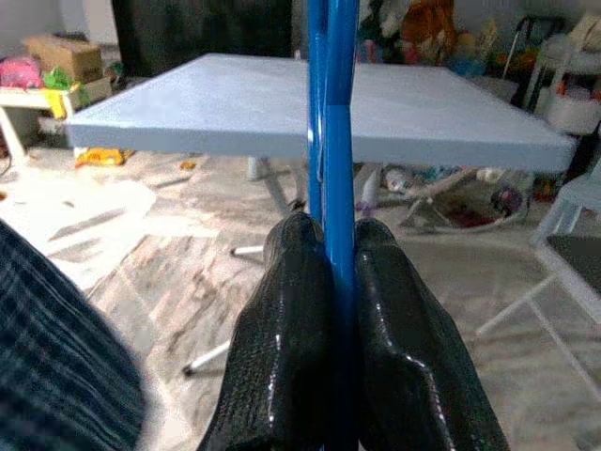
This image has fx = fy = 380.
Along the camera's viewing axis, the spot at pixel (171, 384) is 93.3cm out.
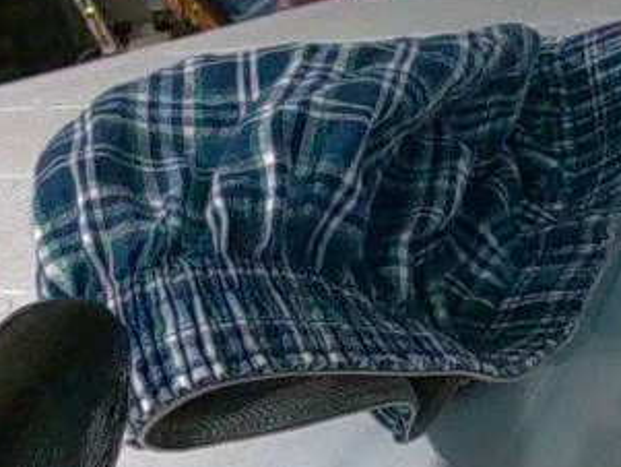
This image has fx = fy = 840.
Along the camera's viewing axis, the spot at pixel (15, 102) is 60.7cm out.
